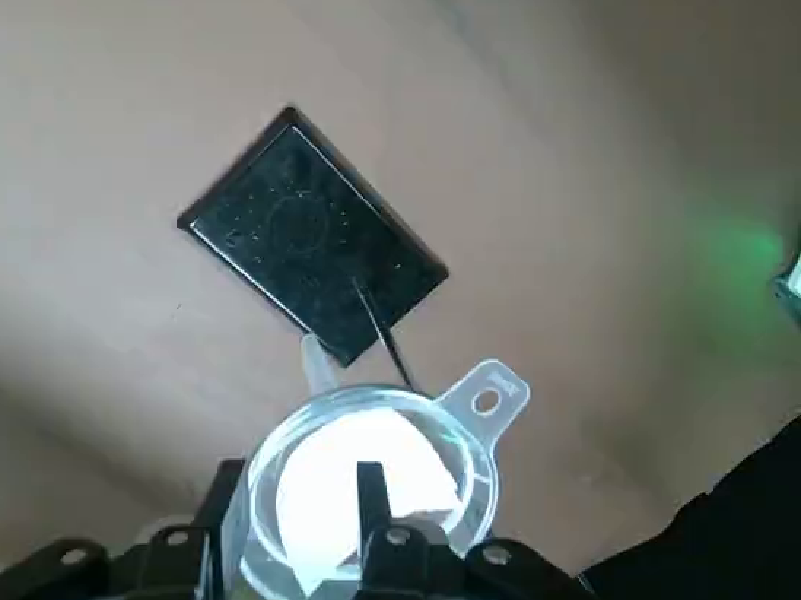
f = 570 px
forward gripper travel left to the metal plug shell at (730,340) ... not in this picture
